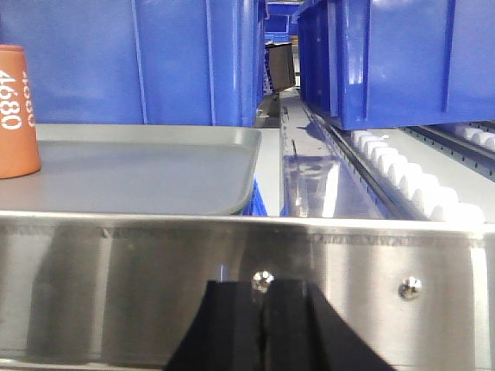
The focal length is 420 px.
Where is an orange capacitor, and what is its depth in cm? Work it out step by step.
Location: (6, 111)
Edge pixels: (10, 45), (10, 178)
Size in the image = 178 - 45 = 133 px
Physical size ≈ 8.4 cm
Distance from the camera = focal length · physical size / size in the image = 420 · 8.4 / 133 = 26.5 cm
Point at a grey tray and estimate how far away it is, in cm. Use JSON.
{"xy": [153, 172], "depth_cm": 31.6}
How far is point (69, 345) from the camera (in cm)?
13.8
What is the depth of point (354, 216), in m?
0.20
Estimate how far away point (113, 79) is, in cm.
40.8
